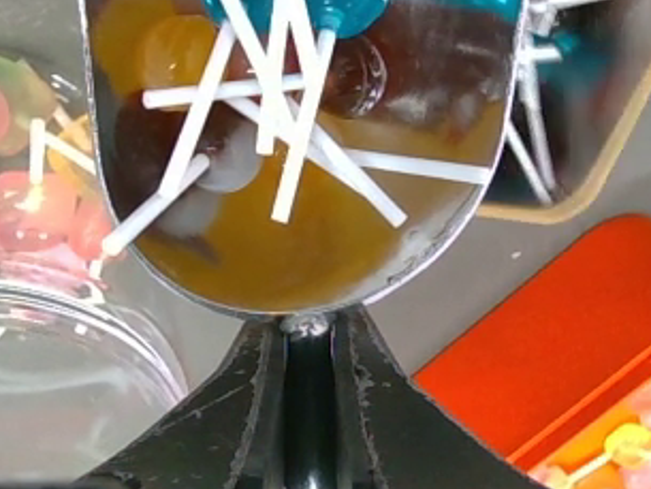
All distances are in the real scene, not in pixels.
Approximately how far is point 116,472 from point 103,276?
0.163 m

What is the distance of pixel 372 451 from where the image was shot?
0.093 m

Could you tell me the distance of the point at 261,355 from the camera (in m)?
0.127

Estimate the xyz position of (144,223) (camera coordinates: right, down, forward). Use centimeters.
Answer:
(-2.8, -0.3, 12.9)

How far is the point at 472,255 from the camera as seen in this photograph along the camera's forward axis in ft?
0.913

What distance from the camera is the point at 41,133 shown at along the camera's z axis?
0.700 feet

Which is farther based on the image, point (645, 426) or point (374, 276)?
point (645, 426)

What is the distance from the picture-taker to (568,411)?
26.4 centimetres

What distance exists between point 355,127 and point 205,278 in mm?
33

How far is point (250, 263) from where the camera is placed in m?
0.130

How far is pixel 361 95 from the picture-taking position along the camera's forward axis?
0.426ft

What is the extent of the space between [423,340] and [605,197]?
79 mm

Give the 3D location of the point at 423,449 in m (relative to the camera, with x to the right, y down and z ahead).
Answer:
(0.011, 0.023, 0.092)

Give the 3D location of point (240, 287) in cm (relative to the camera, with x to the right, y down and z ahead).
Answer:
(-1.3, 0.7, 12.9)

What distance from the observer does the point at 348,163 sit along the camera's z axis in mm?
131

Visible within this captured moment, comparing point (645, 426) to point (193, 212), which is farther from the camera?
point (645, 426)

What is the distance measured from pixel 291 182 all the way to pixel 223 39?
0.079 feet

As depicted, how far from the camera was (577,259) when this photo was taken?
29.0 centimetres

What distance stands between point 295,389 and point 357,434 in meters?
0.026

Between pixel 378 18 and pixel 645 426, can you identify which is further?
pixel 645 426

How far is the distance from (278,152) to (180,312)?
13.8 cm
